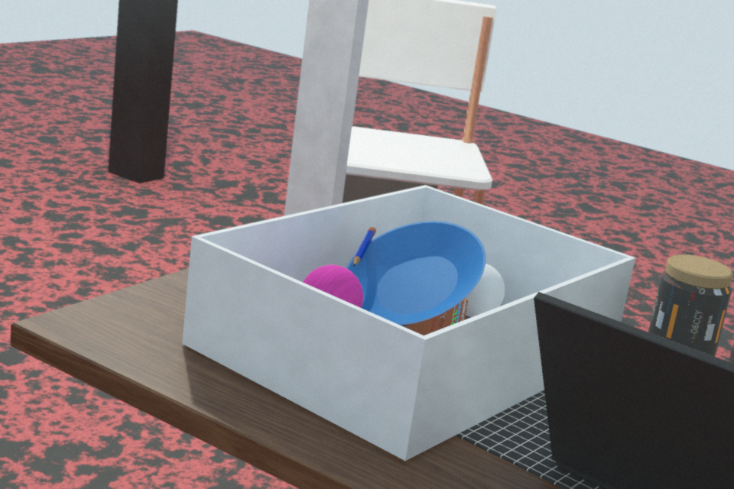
The pencil at pixel (364,245) is how far from the camera?
=> About 1.30m
The plate at pixel (419,270) is how far from the camera?
=> About 1.29m
The surface at (342,19) is how far from the camera?
=> About 2.65m
The surface at (96,105) is how far from the camera?
=> About 5.06m
The jar at pixel (692,302) is how far from the camera?
=> About 1.25m
